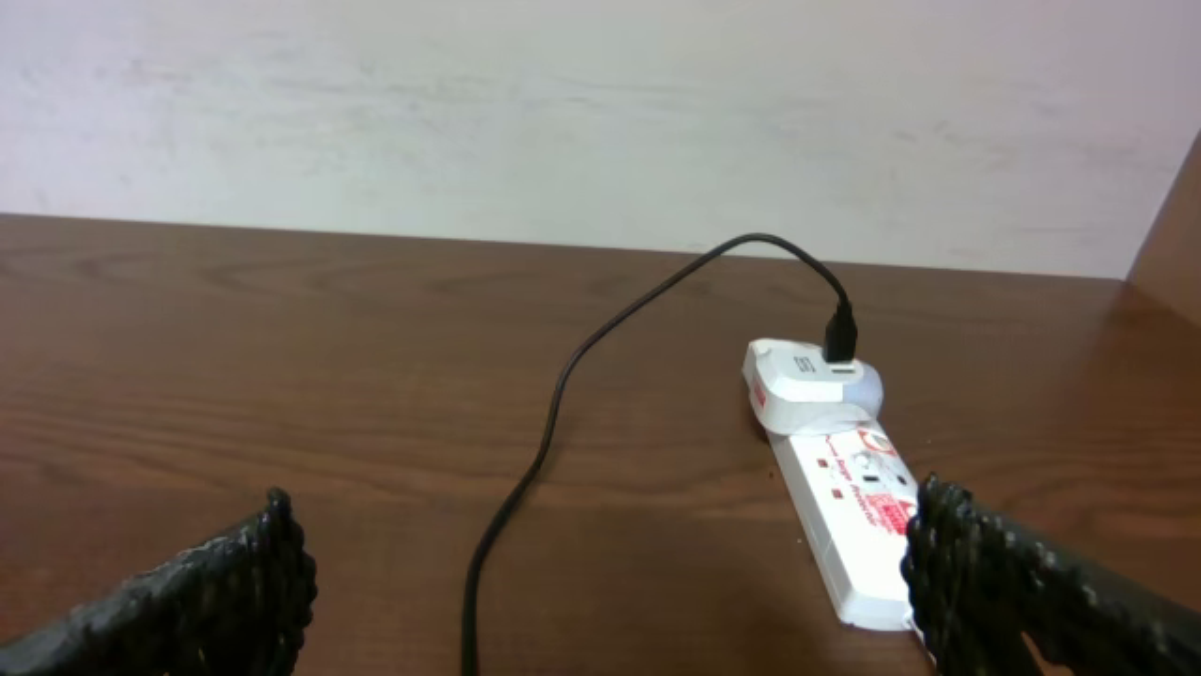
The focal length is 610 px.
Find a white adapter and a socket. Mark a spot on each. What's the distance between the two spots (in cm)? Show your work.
White adapter: pixel (811, 382), depth: about 33.2 cm
Socket: pixel (854, 496), depth: about 29.9 cm
Gap in the image plane: about 5.5 cm
Depth gap = 33.2 - 29.9 = 3.3 cm
Distance = sqrt(gap in the image plane^2 + depth gap^2) = sqrt(5.5^2 + 3.3^2) = 6.4 cm
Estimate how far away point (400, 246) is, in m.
0.59
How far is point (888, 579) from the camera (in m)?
0.26
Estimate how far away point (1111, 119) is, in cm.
55.3
